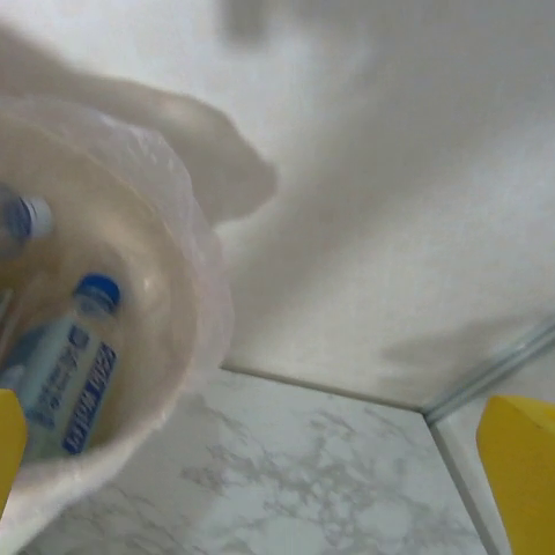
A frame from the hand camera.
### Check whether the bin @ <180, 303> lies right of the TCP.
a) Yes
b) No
b

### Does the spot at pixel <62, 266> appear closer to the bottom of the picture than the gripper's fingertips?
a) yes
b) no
b

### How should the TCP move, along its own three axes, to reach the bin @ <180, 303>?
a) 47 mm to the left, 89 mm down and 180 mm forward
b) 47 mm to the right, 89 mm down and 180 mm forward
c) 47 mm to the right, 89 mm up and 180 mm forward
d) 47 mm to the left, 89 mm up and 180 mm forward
a

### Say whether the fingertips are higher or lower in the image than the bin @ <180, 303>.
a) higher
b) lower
b

